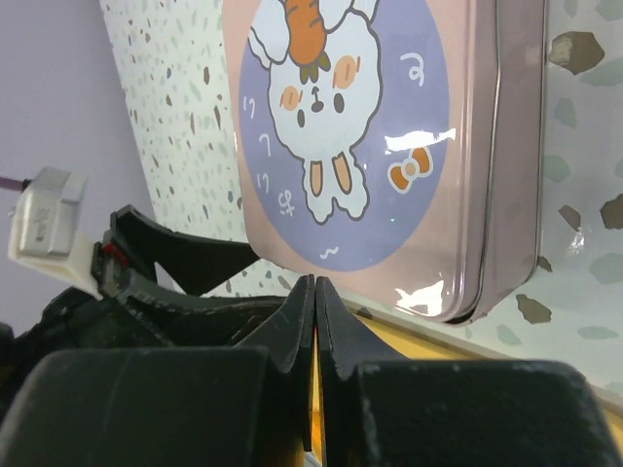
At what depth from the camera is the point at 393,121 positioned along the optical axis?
0.17m

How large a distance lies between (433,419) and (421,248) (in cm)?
14.3

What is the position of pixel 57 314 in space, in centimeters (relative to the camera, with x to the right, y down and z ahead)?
(-17.1, 4.9, 24.8)

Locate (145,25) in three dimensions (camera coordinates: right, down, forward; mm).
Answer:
(-232, -286, 506)

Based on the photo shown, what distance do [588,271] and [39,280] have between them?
0.80 meters

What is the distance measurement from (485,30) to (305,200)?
0.13m

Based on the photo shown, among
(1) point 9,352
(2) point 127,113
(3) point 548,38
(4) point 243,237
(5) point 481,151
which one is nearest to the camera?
(5) point 481,151

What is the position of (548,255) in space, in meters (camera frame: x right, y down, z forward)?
(0.116, 0.008, 0.192)

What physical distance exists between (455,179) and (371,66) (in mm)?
63

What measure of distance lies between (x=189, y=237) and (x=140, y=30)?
0.38 meters

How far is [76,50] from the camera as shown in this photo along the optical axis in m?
0.66

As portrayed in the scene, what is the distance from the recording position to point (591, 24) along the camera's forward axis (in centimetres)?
15.4

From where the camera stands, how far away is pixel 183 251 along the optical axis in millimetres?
323

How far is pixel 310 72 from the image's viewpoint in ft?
0.65

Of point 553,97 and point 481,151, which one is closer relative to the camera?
point 481,151

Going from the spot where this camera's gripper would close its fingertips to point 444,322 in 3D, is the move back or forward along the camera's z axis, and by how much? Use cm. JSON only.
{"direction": "forward", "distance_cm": 3.0}

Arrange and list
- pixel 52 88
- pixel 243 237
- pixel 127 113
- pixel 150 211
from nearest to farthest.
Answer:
pixel 243 237, pixel 52 88, pixel 127 113, pixel 150 211

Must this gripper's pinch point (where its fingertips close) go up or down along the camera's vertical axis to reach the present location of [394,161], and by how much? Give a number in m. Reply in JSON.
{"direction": "up", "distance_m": 0.052}

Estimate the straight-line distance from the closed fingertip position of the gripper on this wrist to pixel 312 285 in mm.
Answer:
17

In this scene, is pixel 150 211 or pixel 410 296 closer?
pixel 410 296

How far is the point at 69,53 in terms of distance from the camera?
653 millimetres

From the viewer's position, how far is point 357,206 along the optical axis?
194mm

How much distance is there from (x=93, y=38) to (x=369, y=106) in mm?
719

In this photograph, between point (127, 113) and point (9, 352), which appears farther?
point (127, 113)

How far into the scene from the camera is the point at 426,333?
0.890 feet

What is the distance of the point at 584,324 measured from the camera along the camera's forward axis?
0.618ft

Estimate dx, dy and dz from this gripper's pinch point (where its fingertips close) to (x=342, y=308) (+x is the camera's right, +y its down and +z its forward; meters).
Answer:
(0.008, 0.001, -0.043)
